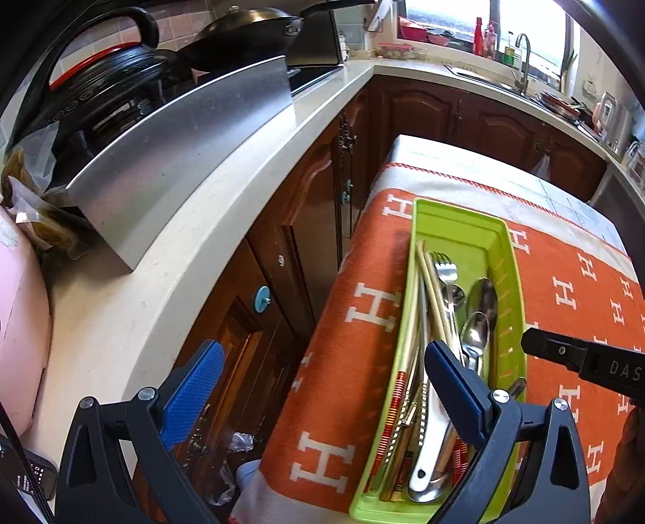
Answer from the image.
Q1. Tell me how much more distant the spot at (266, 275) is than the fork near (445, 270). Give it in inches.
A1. 4.0 inches.

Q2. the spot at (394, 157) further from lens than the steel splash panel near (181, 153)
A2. Yes.

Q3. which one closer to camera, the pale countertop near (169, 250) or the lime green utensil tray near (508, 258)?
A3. The pale countertop.

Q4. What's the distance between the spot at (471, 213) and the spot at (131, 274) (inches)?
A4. 13.2 inches.

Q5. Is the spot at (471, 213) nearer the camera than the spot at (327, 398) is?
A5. No.

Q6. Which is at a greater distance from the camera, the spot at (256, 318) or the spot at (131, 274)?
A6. The spot at (256, 318).

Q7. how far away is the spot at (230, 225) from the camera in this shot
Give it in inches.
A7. 7.5 inches.

